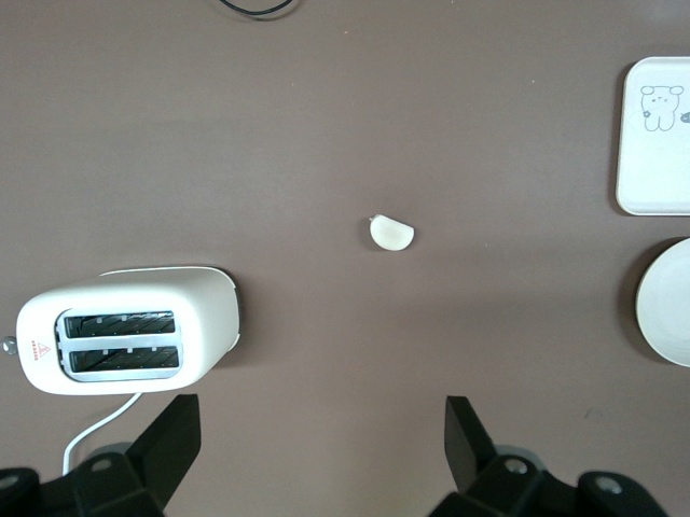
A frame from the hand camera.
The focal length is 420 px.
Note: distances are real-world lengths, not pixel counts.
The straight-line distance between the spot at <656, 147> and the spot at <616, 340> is 29 centimeters.
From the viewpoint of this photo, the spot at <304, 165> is 61 centimeters away.
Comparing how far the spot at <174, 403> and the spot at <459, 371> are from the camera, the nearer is the spot at <174, 403>.
